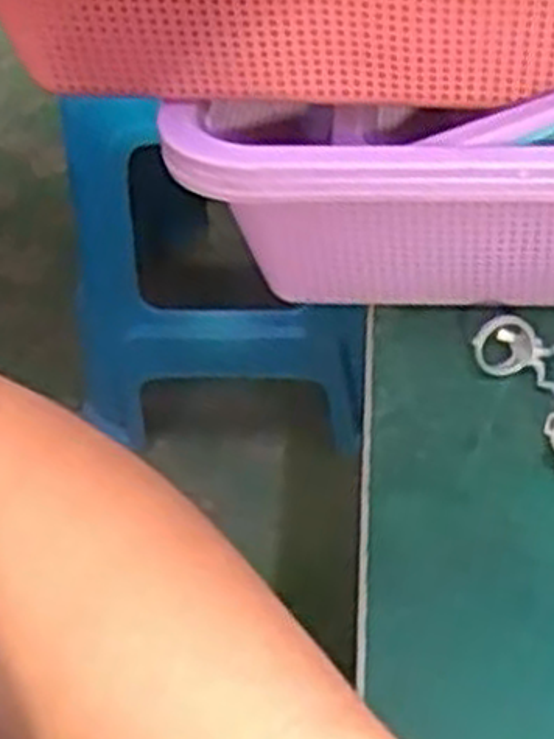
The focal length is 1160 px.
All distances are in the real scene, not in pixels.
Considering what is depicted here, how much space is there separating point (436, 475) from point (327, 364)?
0.87m

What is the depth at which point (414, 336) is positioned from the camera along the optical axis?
0.44 meters

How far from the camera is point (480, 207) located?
0.37m

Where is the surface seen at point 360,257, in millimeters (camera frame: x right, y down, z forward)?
(30, -41, 416)

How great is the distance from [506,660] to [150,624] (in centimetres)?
11.2

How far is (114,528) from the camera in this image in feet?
0.99

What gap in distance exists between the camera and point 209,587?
29.2 centimetres

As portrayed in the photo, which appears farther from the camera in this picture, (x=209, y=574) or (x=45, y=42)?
(x=45, y=42)

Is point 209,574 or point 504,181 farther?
point 504,181

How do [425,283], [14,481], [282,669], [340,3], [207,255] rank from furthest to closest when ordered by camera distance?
[207,255], [425,283], [340,3], [14,481], [282,669]

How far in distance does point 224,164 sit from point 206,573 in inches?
5.68

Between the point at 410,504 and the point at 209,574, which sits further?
the point at 410,504

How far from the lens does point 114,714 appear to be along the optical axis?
0.27m

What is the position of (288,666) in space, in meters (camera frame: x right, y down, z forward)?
(0.003, 0.068, 0.275)

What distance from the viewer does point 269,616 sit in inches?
11.52

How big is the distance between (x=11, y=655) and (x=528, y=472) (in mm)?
177

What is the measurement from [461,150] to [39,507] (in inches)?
6.74

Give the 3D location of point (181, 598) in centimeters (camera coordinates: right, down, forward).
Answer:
(-2.2, 5.4, 28.7)

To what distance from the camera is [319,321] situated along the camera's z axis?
1236 millimetres

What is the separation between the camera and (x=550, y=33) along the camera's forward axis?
0.35 m

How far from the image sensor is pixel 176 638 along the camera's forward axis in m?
0.28

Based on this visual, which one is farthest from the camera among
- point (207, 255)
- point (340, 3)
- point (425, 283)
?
point (207, 255)

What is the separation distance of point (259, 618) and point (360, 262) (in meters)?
0.17
